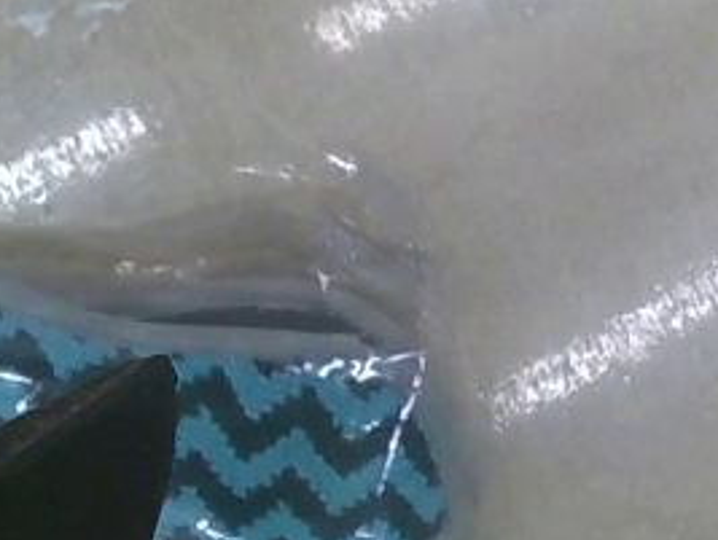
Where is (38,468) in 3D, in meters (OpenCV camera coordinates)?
(-0.032, 0.020, 0.113)

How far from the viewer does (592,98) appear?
0.893 feet

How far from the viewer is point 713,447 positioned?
0.285m

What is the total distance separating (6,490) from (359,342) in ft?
0.418

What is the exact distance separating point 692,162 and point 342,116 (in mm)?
95

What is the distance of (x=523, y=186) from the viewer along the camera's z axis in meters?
0.275

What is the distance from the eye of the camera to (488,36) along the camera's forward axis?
10.62 inches

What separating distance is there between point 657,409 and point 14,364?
0.163 m

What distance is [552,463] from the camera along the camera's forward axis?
284 millimetres

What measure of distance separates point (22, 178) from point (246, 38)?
0.064 metres

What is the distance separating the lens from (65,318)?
225 millimetres

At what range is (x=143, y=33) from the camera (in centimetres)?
26.8

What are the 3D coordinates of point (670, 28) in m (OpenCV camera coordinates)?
(0.084, -0.065, 0.271)

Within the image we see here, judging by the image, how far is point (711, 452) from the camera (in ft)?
0.934

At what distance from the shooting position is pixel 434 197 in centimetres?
27.4

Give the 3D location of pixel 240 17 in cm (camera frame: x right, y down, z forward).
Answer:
(-2.9, -6.4, 26.8)

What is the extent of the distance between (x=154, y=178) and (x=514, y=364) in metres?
0.104

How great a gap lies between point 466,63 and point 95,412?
169 millimetres
